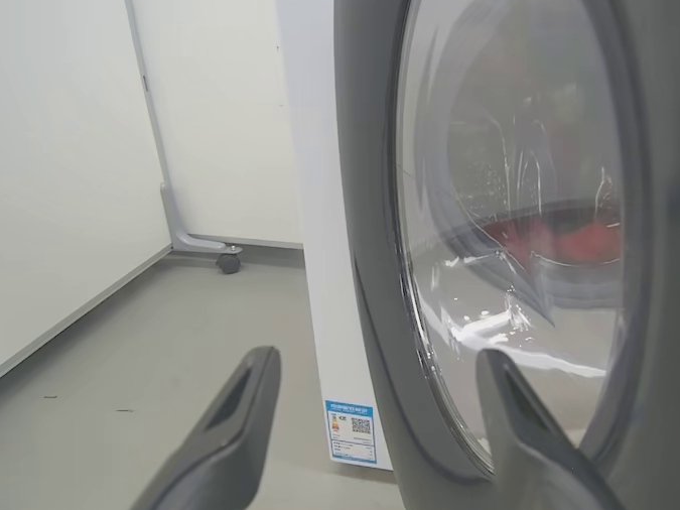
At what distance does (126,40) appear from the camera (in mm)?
1176

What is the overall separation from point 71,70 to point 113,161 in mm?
194

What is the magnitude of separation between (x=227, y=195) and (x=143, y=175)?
0.196m

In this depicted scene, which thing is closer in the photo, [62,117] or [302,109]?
[302,109]

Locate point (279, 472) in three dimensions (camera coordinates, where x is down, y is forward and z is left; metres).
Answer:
(0.301, 0.656, 0.084)

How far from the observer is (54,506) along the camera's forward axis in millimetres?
638

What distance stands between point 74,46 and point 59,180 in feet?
0.869

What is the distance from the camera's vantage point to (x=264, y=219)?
126.8 centimetres

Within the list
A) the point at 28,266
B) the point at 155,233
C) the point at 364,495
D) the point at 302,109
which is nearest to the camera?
the point at 302,109

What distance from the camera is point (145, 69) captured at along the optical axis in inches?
47.13

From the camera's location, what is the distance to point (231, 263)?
1.286m

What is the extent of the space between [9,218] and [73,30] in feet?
1.300

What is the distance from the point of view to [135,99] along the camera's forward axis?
3.983 feet

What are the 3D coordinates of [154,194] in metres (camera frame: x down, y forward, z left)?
(-0.146, 1.286, 0.457)

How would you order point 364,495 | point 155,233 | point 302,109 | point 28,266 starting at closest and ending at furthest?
point 302,109
point 364,495
point 28,266
point 155,233

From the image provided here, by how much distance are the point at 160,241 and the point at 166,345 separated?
1.313 feet

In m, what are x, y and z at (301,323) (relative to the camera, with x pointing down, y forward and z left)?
(0.146, 1.029, 0.079)

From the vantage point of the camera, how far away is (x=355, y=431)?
596 millimetres

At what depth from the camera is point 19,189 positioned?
924 mm

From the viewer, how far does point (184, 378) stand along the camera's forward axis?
883 millimetres

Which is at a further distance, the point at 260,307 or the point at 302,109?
the point at 260,307

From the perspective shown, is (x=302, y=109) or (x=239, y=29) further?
(x=239, y=29)

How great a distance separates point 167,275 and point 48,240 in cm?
34.5
